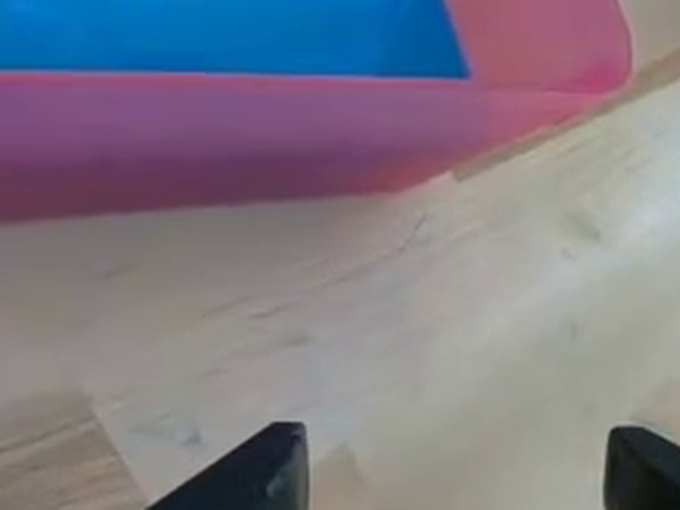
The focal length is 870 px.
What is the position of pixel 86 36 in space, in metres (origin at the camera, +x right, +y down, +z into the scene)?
(-0.057, -0.049, 0.202)

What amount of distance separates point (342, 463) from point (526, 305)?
0.086 metres

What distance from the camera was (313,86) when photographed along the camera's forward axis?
0.159 m

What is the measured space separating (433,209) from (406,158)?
0.043m

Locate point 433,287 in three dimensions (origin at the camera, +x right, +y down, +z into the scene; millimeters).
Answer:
(27, 10, 247)

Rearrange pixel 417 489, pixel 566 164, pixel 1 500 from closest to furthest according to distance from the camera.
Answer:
pixel 1 500 < pixel 417 489 < pixel 566 164

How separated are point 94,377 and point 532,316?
5.36 inches

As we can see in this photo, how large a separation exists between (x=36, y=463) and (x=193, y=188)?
0.069 meters

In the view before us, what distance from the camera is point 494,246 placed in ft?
0.871

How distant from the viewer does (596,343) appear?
0.903 ft

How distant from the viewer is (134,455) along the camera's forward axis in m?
0.185

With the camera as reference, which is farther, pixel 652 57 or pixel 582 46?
pixel 652 57

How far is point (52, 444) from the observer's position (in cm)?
17.7

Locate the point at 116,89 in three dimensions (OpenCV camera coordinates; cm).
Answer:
(-3.5, -2.5, 13.8)

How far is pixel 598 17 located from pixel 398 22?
0.177ft

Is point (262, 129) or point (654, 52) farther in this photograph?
point (654, 52)

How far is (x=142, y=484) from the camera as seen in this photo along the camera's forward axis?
18.3cm

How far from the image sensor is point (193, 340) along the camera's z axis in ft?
0.660

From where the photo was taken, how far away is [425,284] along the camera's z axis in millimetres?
245

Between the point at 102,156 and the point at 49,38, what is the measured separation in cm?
4.8

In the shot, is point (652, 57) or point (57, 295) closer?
point (57, 295)

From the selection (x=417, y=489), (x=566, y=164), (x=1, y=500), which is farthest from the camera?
(x=566, y=164)

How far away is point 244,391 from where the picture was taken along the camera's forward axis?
0.204m
